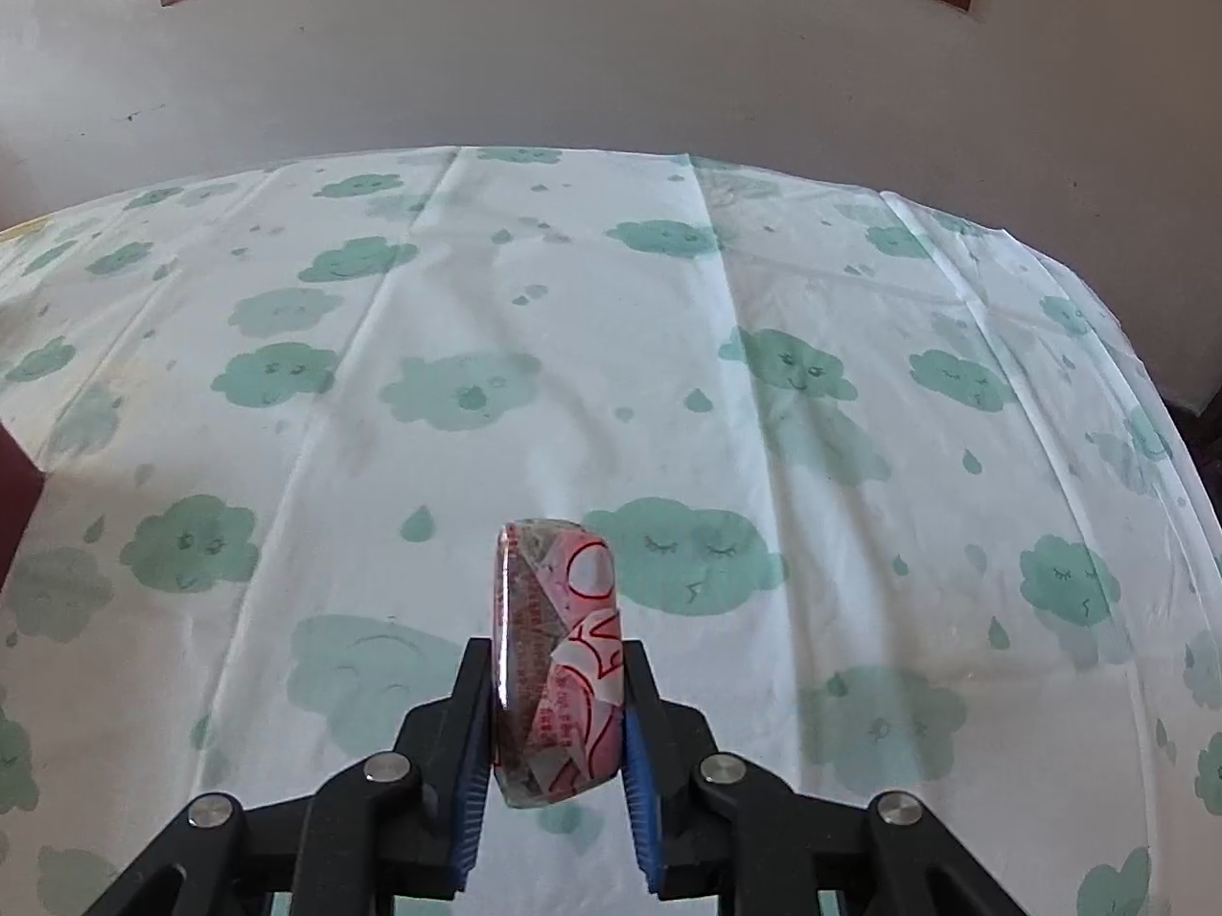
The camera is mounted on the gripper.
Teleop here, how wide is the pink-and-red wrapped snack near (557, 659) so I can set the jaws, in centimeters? 2.3 centimeters
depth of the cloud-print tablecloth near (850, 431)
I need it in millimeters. 226 millimeters
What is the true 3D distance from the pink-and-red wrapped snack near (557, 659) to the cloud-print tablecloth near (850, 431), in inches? 7.3 inches
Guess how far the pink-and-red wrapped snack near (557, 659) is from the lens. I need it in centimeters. 10.1 centimeters
